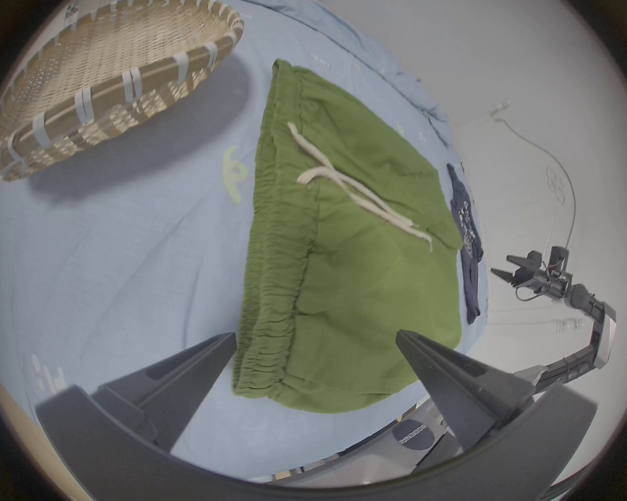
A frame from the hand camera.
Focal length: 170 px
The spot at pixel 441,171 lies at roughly 482 millimetres from the camera.
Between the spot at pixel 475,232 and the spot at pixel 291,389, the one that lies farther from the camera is the spot at pixel 475,232.
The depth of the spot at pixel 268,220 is 112 millimetres.
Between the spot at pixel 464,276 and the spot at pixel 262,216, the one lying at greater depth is the spot at pixel 464,276.
